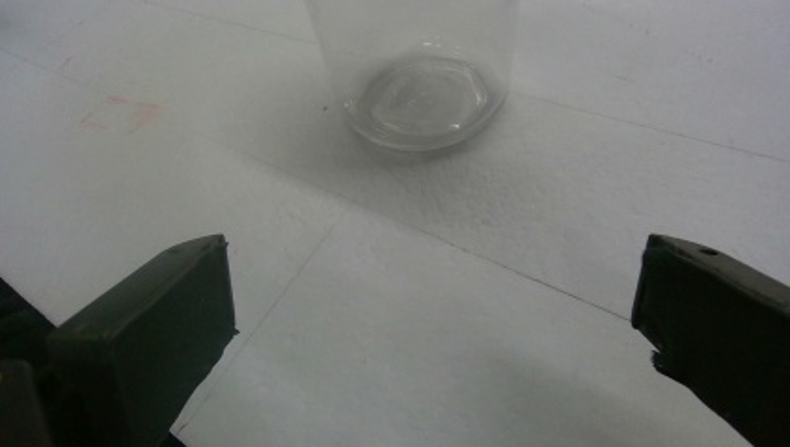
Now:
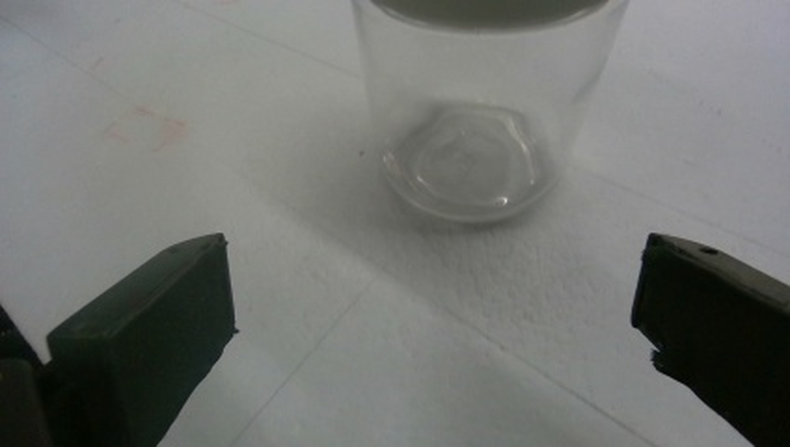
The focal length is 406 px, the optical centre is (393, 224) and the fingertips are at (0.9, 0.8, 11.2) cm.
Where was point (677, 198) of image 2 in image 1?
[612, 108]
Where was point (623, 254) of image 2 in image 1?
[567, 160]
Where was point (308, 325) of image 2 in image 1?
[289, 256]
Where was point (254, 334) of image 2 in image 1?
[242, 271]
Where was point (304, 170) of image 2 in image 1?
[274, 129]
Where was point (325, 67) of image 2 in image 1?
[282, 39]
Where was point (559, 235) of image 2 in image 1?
[509, 152]
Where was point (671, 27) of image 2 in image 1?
out of view
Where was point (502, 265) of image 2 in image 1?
[459, 184]
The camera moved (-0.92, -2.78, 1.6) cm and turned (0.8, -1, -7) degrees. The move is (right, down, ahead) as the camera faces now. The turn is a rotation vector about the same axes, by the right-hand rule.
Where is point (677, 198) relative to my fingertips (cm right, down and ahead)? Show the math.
Same point in image 1: (612, 108)
Lens distortion: small
Without the rotation = (612, 108) rotated by (-0.8, 1, 7) degrees = (633, 141)
Shift in y = 141 - 198 = -57 px
Pixels from centre = 141 - 224 = -83 px
Depth = (focal length · move down - pixels from centre · move ahead) / shift = (406 · (-2.78) - (-83) · 1.6) / (-57) = (-1128.68 - (-132.8)) / (-57) = -995.88 / (-57) = 17.5 cm
Right of the camera ≈ 12.4 cm
Down from the camera ≈ -1.1 cm
Offset = (right, down, depth) - fingertips = (12.4, -1.1, 17.5) - (0.9, 0.8, 11.2) = (11.5, -1.9, 6.3) cm
Is that point where the fingertips would close? no
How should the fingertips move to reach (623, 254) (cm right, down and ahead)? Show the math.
Same point in image 1: (567, 160)
Lens distortion: small
Without the rotation = (567, 160) rotated by (-0.8, 1, 7) degrees = (581, 188)
Shift in y = 188 - 254 = -66 px
Pixels from centre = 188 - 224 = -36 px
Depth = (focal length · move down - pixels from centre · move ahead) / shift = (406 · (-2.78) - (-36) · 1.6) / (-66) = (-1128.68 - (-57.6)) / (-66) = -1071.08 / (-66) = 16.2 cm
Right of the camera = (x - centre x) · depth / focal length = (623 - 393) · 16.2 / 406 = 9.2 cm
Down from the camera = (y - centre y) · depth / focal length = (254 - 224) · 16.2 / 406 = 1.2 cm
Offset = (right, down, depth) - fingertips = (9.2, 1.2, 16.2) - (0.9, 0.8, 11.2) = (8.3, 0.4, 5.0) cm
Is that point where the fingertips would close? no
